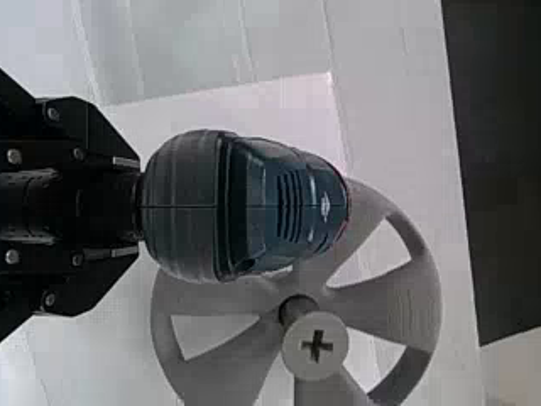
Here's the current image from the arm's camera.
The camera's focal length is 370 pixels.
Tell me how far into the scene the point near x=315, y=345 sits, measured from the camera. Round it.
roughly 31 centimetres
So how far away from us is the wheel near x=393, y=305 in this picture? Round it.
roughly 34 centimetres
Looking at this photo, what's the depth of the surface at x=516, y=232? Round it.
roughly 122 centimetres
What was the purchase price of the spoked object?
The photo cannot tell.
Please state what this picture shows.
The picture shows a dark, rounded power-tool-like object next to a black gripper, above a grey spoked wheel on a light surface.
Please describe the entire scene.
A black mechanical gripper enters from the left, and a dark blue-grey rounded object with vent slots lies directly in front of it. Beneath and beside that object is a grey wheel-like part with broad spokes and a round central piece marked with a cross shape. The background is a pale surface with faint lines, and a dark area appears at the right.
